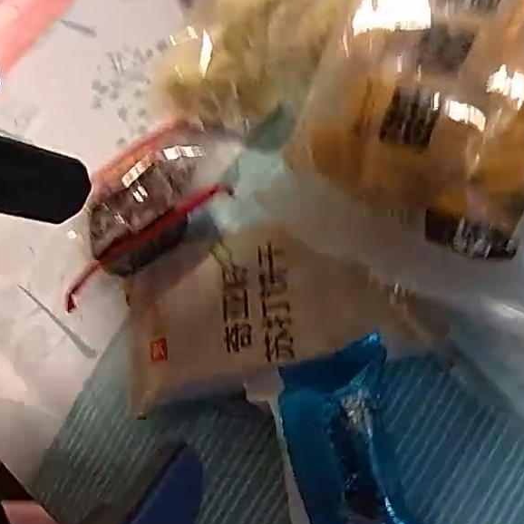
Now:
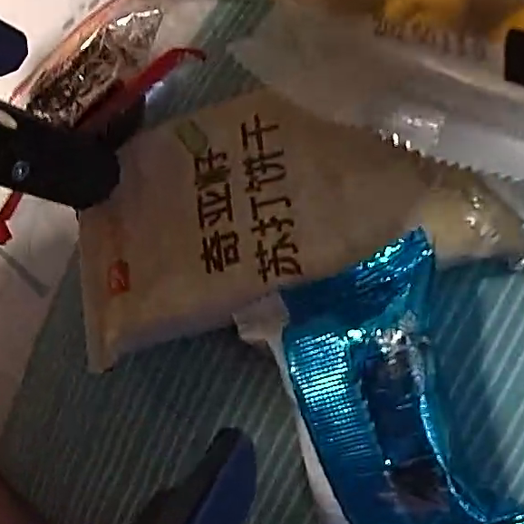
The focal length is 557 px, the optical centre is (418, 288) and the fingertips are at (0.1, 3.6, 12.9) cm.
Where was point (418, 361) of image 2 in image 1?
[369, 420]
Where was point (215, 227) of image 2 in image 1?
[235, 320]
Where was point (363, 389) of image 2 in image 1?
[331, 438]
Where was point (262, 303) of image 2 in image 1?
[265, 375]
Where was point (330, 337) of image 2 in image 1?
[311, 402]
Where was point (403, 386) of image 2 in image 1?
[359, 437]
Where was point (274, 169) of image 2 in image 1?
[279, 282]
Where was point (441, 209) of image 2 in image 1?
[394, 319]
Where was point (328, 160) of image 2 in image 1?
[318, 279]
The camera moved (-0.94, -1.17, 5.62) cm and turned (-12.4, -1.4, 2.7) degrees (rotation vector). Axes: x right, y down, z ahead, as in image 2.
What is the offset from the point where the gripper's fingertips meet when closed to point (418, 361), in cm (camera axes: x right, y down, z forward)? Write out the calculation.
In image 1: (369, 420)
Lens distortion: small
Corrected for the turn = (369, 420) rotated by (12.4, 1.4, -2.7) degrees = (387, 299)
Disparity in y = 299 - 361 = -62 px
Pixels from centre = 299 - 288 = 11 px
Depth = (focal length · move down - pixels from centre · move ahead) / disparity = (557 · (-1.17) - 11 · 5.62) / (-62) = (-651.69 - 61.82) / (-62) = -713.51 / (-62) = 11.5 cm
Right of the camera = (x - centre x) · depth / focal length = (418 - 418) · 11.5 / 557 = 0.0 cm
Down from the camera = (y - centre y) · depth / focal length = (361 - 288) · 11.5 / 557 = 1.5 cm
From the fingertips = (right, down, depth) - fingertips = (0.0, 1.5, 11.5) - (0.1, 3.6, 12.9) = (-0.1, -2.1, -1.4) cm
Between the fingers? no
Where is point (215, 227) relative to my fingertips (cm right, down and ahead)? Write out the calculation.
In image 1: (235, 320)
Lens distortion: large, but it mostly cancels out here
Corrected for the turn = (235, 320) rotated by (12.4, 1.4, -2.7) degrees = (247, 207)
Disparity in x = 247 - 215 = 32 px
Pixels from centre = 247 - 418 = -171 px
Depth = (focal length · move right - pixels from centre · move ahead) / disparity = (557 · (-0.94) - (-171) · 5.62) / 32 = (-523.58 - (-961.02)) / 32 = 437.44 / 32 = 13.7 cm
Right of the camera ≈ -5.3 cm
Down from the camera ≈ -1.6 cm
From the fingertips = (right, down, depth) - fingertips = (-5.3, -1.6, 13.7) - (0.1, 3.6, 12.9) = (-5.4, -5.2, 0.8) cm
Between the fingers? no
